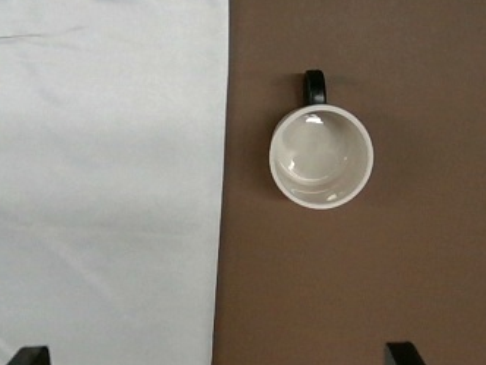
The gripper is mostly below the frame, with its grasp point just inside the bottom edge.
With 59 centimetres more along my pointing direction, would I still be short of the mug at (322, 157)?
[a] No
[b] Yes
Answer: a
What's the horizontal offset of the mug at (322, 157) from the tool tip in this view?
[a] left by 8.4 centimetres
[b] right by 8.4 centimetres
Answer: b
